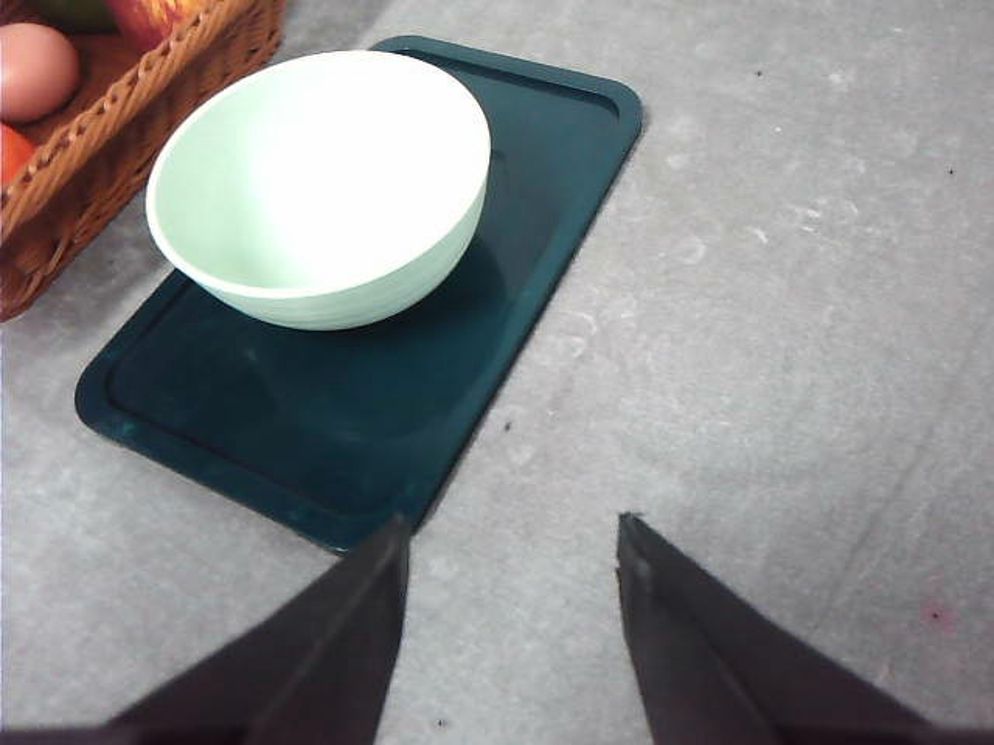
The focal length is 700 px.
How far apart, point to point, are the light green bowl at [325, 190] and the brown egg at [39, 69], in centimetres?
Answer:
Around 19.0 cm.
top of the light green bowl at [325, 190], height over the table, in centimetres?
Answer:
Around 6.4 cm.
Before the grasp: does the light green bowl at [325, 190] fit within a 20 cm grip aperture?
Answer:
Yes.
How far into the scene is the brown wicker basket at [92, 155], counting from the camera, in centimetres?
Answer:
Around 29.4 cm.
